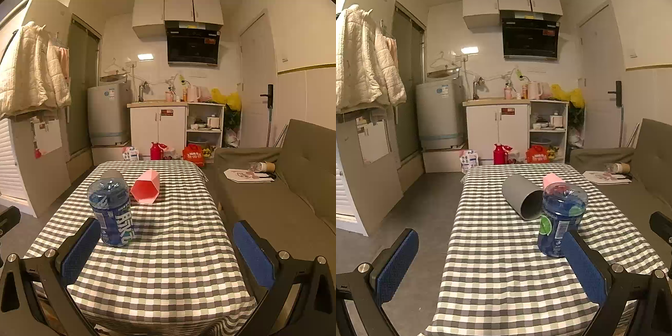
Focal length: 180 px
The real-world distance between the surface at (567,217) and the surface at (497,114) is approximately 181.8 cm.
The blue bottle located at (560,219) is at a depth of 23.0 cm.
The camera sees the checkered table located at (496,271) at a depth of 23.2 cm.
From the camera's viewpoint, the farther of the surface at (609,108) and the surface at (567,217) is the surface at (609,108).
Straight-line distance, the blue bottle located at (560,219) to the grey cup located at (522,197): 11.4 cm.
